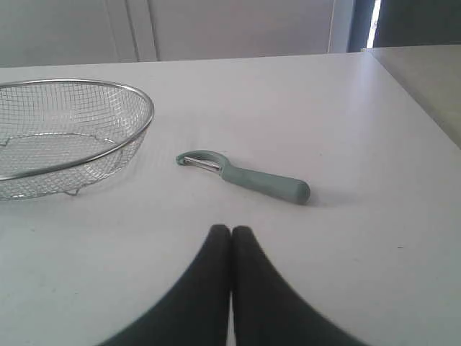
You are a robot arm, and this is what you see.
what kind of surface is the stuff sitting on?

a plain white tabletop

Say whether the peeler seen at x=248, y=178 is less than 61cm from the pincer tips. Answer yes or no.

yes

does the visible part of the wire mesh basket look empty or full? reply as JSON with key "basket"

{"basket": "empty"}

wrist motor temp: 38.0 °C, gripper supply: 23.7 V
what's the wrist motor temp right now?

The wrist motor is at 38.0 °C.

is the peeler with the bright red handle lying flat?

it's lying flat, but the handle is grey-green

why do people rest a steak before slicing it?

Resting helps the meat hold on to its juices when it's cut.

